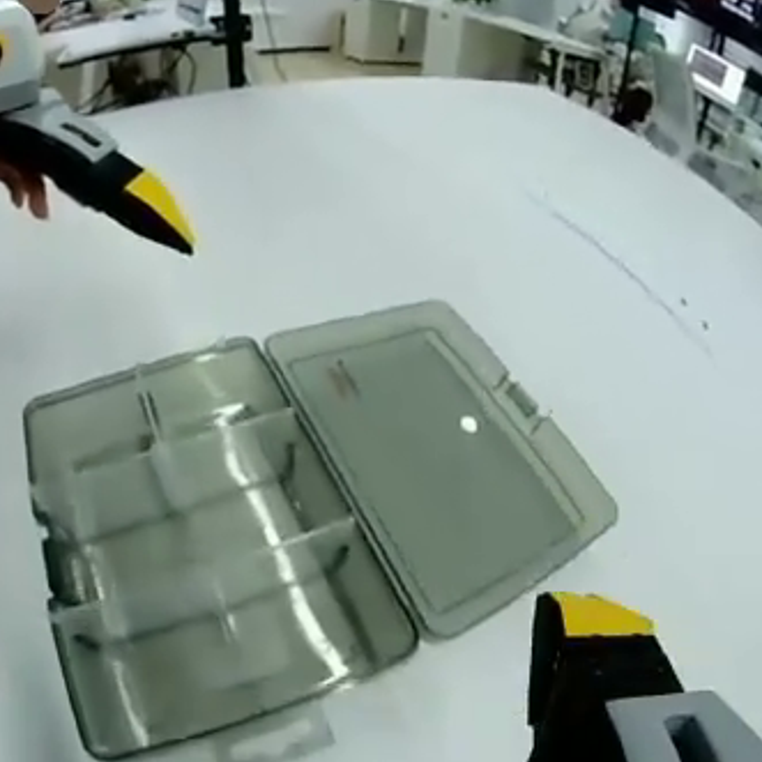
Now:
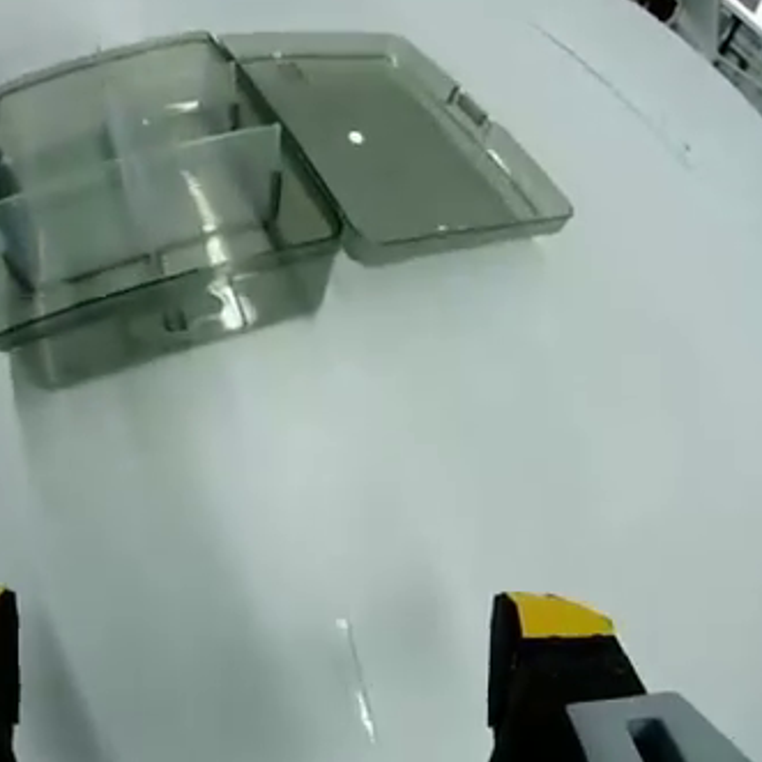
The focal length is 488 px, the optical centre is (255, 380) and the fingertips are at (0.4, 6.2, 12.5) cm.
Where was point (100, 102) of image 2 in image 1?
[143, 416]
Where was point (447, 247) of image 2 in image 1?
[511, 594]
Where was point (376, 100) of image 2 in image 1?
[424, 393]
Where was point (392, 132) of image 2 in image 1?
[446, 443]
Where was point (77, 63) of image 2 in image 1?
[116, 376]
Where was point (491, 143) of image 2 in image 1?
[541, 440]
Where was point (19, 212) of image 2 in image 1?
[92, 617]
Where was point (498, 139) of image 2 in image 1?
[548, 434]
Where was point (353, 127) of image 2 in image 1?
[407, 447]
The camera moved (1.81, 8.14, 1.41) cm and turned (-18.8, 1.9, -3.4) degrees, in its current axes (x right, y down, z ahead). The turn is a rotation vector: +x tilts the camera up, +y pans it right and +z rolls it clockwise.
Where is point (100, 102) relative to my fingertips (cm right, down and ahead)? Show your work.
In image 1: (143, 416)
Lens distortion: too large to triangulate
Depth by eye ≈ 21.8 cm
Right of the camera ≈ -8.2 cm
Down from the camera ≈ -14.7 cm
Offset = (right, down, depth) - fingertips = (-8.2, -14.7, 21.8) - (0.4, 6.2, 12.5) = (-8.6, -20.9, 9.3) cm
Between the fingers? no
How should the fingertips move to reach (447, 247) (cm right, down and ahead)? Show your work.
In image 1: (511, 594)
Lens distortion: too large to triangulate
Depth by eye ≈ 16.1 cm
Right of the camera ≈ 6.9 cm
Down from the camera ≈ -4.8 cm
Offset = (right, down, depth) - fingertips = (6.9, -4.8, 16.1) - (0.4, 6.2, 12.5) = (6.5, -11.0, 3.6) cm
Between the fingers? no
